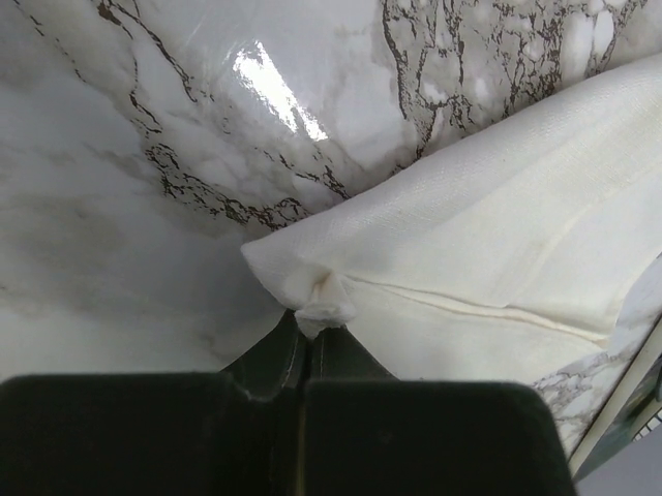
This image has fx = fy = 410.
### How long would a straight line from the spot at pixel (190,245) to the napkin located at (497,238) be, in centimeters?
Somewhere around 13.5 cm.

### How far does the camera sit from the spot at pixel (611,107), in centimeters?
About 16.3 cm.

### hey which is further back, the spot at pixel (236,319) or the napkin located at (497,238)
The napkin located at (497,238) is the farther one.

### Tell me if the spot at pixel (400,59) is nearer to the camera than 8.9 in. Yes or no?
Yes

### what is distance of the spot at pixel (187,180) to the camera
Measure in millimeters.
It's 111 mm away.

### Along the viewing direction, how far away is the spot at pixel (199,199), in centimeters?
11.6 cm from the camera.

